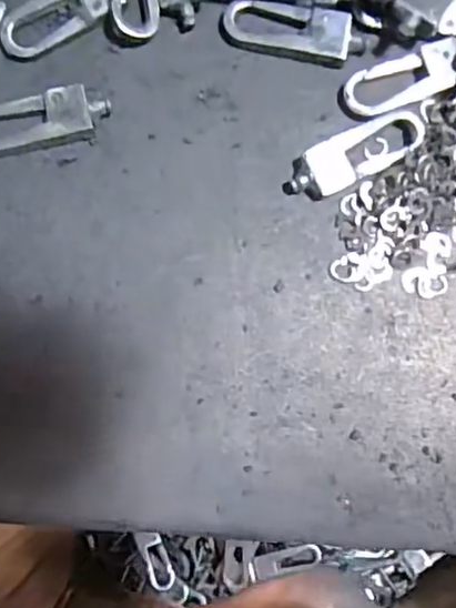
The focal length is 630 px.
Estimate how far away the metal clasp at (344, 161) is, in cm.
19.1
